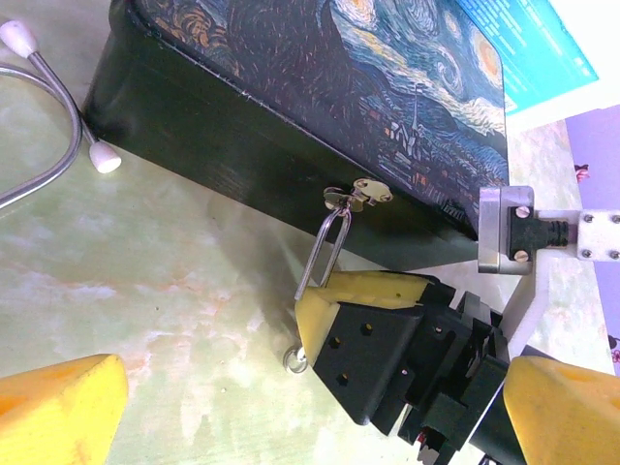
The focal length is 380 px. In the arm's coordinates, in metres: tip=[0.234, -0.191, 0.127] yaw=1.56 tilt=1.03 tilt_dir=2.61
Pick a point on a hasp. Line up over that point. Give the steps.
Hasp: at (360, 194)
Going straight down, the gripper lands at: (160, 352)
Error right in the picture ≈ 0.058 m
Error up in the picture ≈ 0.074 m
Picture right, in the arm's axes = (cos(yaw), sin(yaw)) = (cos(1.56), sin(1.56)) = (0.011, 1.000)
Picture up, in the arm's axes = (-sin(yaw), cos(yaw)) = (-1.000, 0.011)
Move = error right * picture right + error up * picture up = 0.058 * (0.011, 1.000) + 0.074 * (-1.000, 0.011) = (-0.073, 0.059) m
New position = tip + move = (0.234, -0.191) + (-0.073, 0.059) = (0.161, -0.132) m
Distance to move = sqrt((-0.073)^2 + 0.059^2) = 0.094 m
Already lined up (within 0.02 m)? 0.094 >= 0.02, so no
